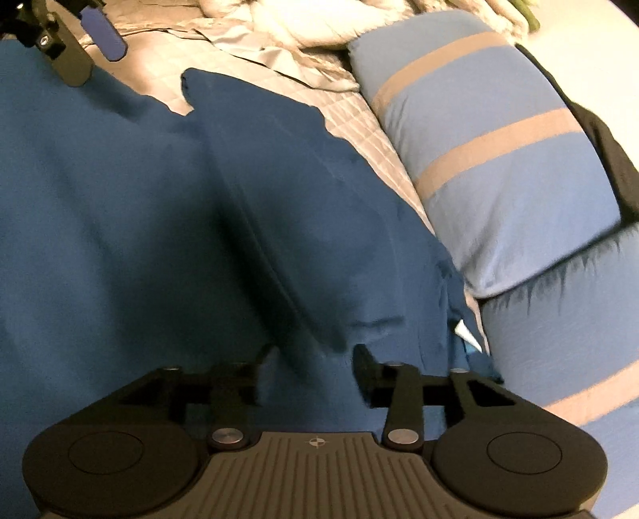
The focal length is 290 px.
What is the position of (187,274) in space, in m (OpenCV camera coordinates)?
(-0.078, -0.002, 0.170)

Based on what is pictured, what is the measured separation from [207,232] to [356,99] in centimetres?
48.2

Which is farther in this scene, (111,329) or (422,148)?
(422,148)

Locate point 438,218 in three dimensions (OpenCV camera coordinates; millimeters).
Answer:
(183, -90, 418)

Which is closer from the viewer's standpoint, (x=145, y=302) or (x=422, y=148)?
(x=145, y=302)

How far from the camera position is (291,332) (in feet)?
0.62

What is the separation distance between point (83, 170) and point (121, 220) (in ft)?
0.15

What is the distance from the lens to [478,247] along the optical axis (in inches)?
14.35

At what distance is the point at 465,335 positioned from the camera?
0.961ft

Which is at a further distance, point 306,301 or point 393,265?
point 393,265

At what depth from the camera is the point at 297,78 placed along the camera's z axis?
0.42 metres

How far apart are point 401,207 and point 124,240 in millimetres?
312

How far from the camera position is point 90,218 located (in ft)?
0.45

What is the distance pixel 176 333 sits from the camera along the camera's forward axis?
15.2 centimetres

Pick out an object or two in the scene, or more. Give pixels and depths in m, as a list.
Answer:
- tag (465,331): 0.296 m

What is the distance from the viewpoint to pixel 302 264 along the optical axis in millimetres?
208

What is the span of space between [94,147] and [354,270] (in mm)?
214

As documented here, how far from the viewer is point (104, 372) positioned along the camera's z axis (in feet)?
0.38
